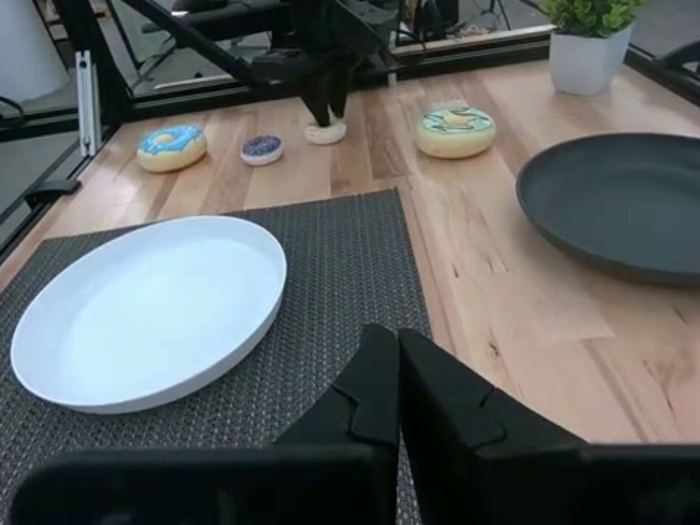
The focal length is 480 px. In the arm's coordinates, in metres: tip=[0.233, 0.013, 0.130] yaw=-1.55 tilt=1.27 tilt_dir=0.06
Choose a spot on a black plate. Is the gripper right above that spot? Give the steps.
Black plate: at (674, 209)
Where the gripper would land: below the image
Offset right in the image ~ 0.225 m
Offset up in the image ~ 0.242 m
Image right, in the arm's axes = (cos(yaw), sin(yaw)) = (cos(-1.55), sin(-1.55)) = (0.021, -1.000)
Image up, in the arm's axes = (-sin(yaw), cos(yaw)) = (1.000, 0.021)
Move = offset right * image right + offset up * image up = 0.225 * (0.021, -1.000) + 0.242 * (1.000, 0.021) = (0.247, -0.220) m
Goal = tip + move = (0.233, 0.013) + (0.247, -0.220) = (0.480, -0.207) m
Distance to move = sqrt(0.247**2 + (-0.220)**2) = 0.331 m
Lined up (within 0.02 m)? 0.331 >= 0.02, so no
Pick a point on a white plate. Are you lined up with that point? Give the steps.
White plate: at (153, 313)
Where the gripper would land: below the image
Offset right in the image ~ -0.173 m
Offset up in the image ~ 0.182 m
Image right, in the arm's axes = (cos(yaw), sin(yaw)) = (cos(-1.55), sin(-1.55)) = (0.021, -1.000)
Image up, in the arm's axes = (-sin(yaw), cos(yaw)) = (1.000, 0.021)
Move = offset right * image right + offset up * image up = -0.173 * (0.021, -1.000) + 0.182 * (1.000, 0.021) = (0.178, 0.177) m
Goal = tip + move = (0.233, 0.013) + (0.178, 0.177) = (0.411, 0.190) m
Distance to move = sqrt(0.178**2 + 0.177**2) = 0.251 m
Lined up (within 0.02 m)? 0.251 >= 0.02, so no
